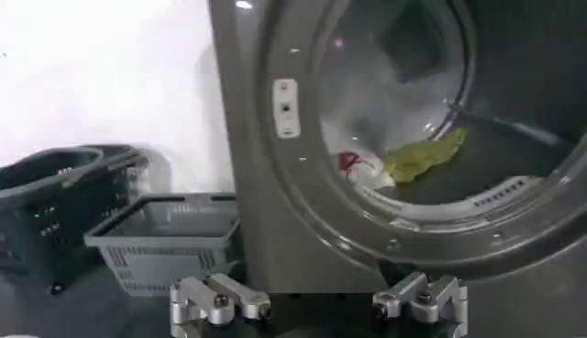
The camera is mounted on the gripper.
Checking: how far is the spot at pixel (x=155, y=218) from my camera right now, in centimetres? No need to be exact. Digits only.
8
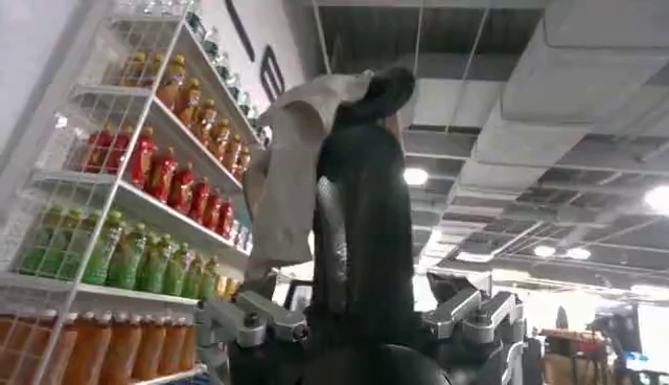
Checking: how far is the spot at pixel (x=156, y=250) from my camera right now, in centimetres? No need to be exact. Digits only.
84
